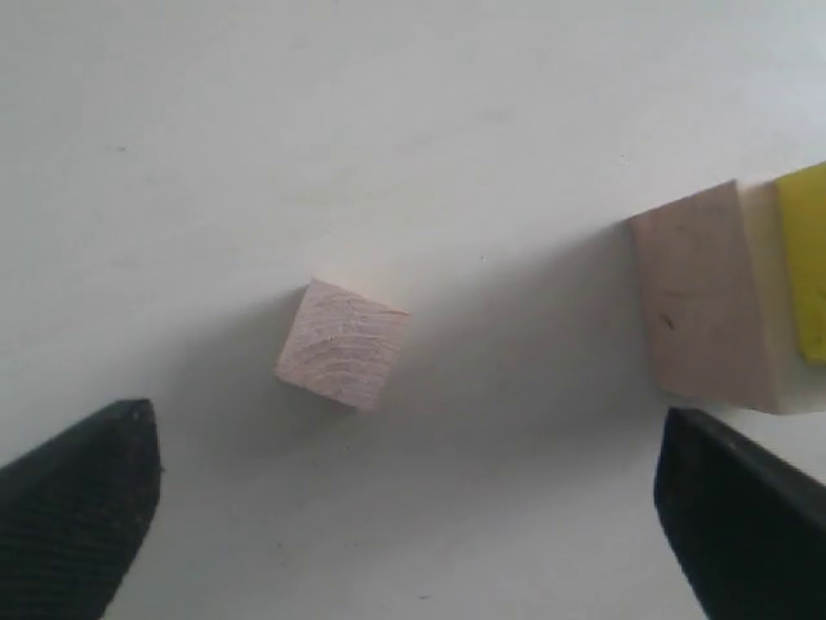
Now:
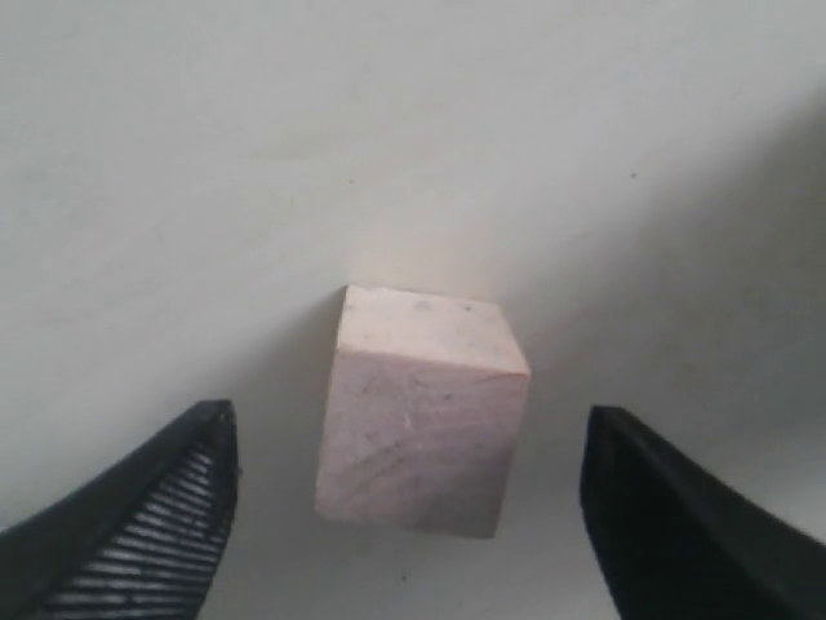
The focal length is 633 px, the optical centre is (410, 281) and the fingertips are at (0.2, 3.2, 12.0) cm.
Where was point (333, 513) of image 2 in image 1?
[287, 376]
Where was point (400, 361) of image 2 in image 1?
[343, 292]
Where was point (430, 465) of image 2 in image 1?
[347, 357]
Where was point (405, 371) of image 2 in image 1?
[345, 298]
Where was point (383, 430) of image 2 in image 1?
[326, 329]
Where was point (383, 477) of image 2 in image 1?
[320, 358]
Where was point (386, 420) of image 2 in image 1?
[329, 323]
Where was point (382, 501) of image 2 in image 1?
[316, 374]
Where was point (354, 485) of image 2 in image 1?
[302, 360]
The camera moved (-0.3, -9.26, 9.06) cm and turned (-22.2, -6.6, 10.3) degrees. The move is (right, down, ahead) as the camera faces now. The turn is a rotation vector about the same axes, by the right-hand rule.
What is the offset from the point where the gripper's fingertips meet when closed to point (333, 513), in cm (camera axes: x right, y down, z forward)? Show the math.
Match in image 1: (287, 376)
Lens distortion: small
Without the rotation = (287, 376) rotated by (22.2, 6.6, -10.3) degrees = (357, 143)
Disparity in y = 143 - 513 = -370 px
Pixels from centre = 143 - 281 = -138 px
Depth = (focal length * move down - pixels from centre * move ahead) / disparity = (633 * (-9.26) - (-138) * 9.06) / (-370) = (-5861.58 - (-1250.28)) / (-370) = -4611.3 / (-370) = 12.5 cm
Right of the camera = (x - centre x) * depth / focal length = (333 - 410) * 12.5 / 633 = -1.5 cm
Down from the camera = (y - centre y) * depth / focal length = (513 - 281) * 12.5 / 633 = 4.6 cm
Offset = (right, down, depth) - fingertips = (-1.5, 4.6, 12.5) - (0.2, 3.2, 12.0) = (-1.7, 1.4, 0.5) cm
Would closing now pinch that exact spot? maybe
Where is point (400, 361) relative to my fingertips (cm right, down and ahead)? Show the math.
Match in image 1: (343, 292)
Lens distortion: small
Without the rotation = (343, 292) rotated by (22.2, 6.6, -10.3) degrees = (395, 43)
Disparity in y = 43 - 361 = -318 px
Pixels from centre = 43 - 281 = -238 px
Depth = (focal length * move down - pixels from centre * move ahead) / disparity = (633 * (-9.26) - (-238) * 9.06) / (-318) = (-5861.58 - (-2156.28)) / (-318) = -3705.3 / (-318) = 11.7 cm
Right of the camera = (x - centre x) * depth / focal length = (400 - 410) * 11.7 / 633 = -0.2 cm
Down from the camera = (y - centre y) * depth / focal length = (361 - 281) * 11.7 / 633 = 1.5 cm
Offset = (right, down, depth) - fingertips = (-0.2, 1.5, 11.7) - (0.2, 3.2, 12.0) = (-0.4, -1.7, -0.3) cm
Would closing now pinch that exact spot? maybe
